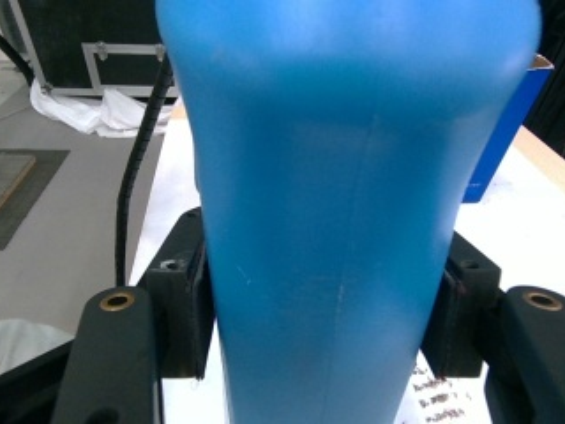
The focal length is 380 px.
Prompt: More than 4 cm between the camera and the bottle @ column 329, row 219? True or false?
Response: true

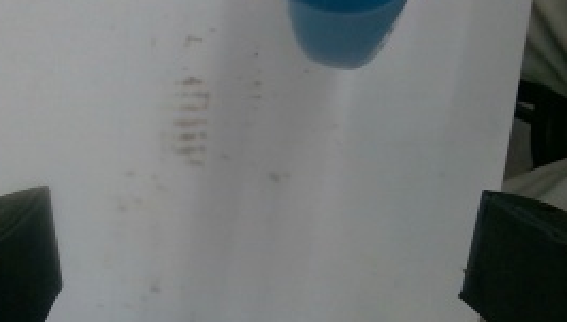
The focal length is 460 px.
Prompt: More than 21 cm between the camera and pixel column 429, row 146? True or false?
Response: true

